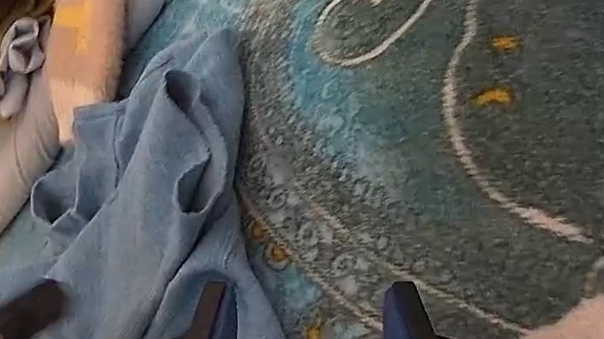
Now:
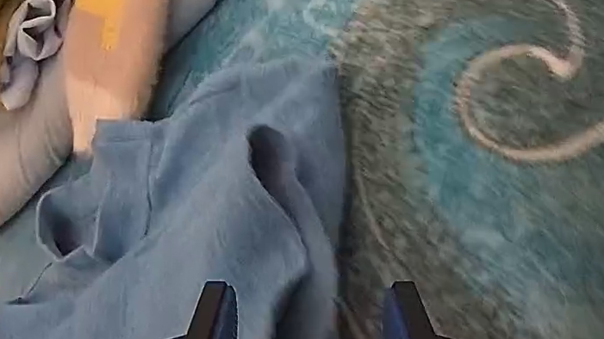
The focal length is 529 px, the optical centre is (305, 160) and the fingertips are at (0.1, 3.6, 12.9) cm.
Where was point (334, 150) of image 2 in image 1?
[233, 87]
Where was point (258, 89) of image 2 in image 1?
[185, 56]
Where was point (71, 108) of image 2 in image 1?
[56, 108]
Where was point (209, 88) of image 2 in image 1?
[154, 64]
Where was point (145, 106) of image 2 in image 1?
[112, 93]
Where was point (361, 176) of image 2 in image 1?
[255, 104]
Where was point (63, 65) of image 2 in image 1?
[47, 75]
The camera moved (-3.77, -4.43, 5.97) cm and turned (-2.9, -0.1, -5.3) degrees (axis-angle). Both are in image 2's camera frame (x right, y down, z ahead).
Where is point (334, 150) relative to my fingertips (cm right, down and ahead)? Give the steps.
Match in image 1: (233, 87)
Lens distortion: small
Without the rotation = (233, 87) rotated by (2.9, 0.1, 5.3) degrees = (242, 53)
Shift in y = 53 - 150 = -97 px
Pixels from centre = 53 - 160 = -107 px
Depth = (focal length * move down - pixels from centre * move ahead) / shift = (529 * (-4.43) - (-107) * 5.97) / (-97) = (-2343.47 - (-638.79)) / (-97) = -1704.68 / (-97) = 17.6 cm
Right of the camera = (x - centre x) * depth / focal length = (334 - 305) * 17.6 / 529 = 1.0 cm
Down from the camera = (y - centre y) * depth / focal length = (150 - 160) * 17.6 / 529 = -0.3 cm
From the fingertips = (right, down, depth) - fingertips = (1.0, -0.3, 17.6) - (0.1, 3.6, 12.9) = (0.9, -3.9, 4.7) cm
Between the fingers? no
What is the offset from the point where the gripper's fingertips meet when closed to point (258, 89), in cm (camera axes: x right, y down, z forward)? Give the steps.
Match in image 1: (185, 56)
Lens distortion: small
Without the rotation = (185, 56) rotated by (2.9, 0.1, 5.3) degrees = (196, 17)
Shift in y = 17 - 89 = -72 px
Pixels from centre = 17 - 160 = -143 px
Depth = (focal length * move down - pixels from centre * move ahead) / shift = (529 * (-4.43) - (-143) * 5.97) / (-72) = (-2343.47 - (-853.71)) / (-72) = -1489.76 / (-72) = 20.7 cm
Right of the camera = (x - centre x) * depth / focal length = (258 - 305) * 20.7 / 529 = -1.8 cm
Down from the camera = (y - centre y) * depth / focal length = (89 - 160) * 20.7 / 529 = -2.8 cm
From the fingertips = (right, down, depth) - fingertips = (-1.8, -2.8, 20.7) - (0.1, 3.6, 12.9) = (-1.9, -6.4, 7.8) cm
Between the fingers? no
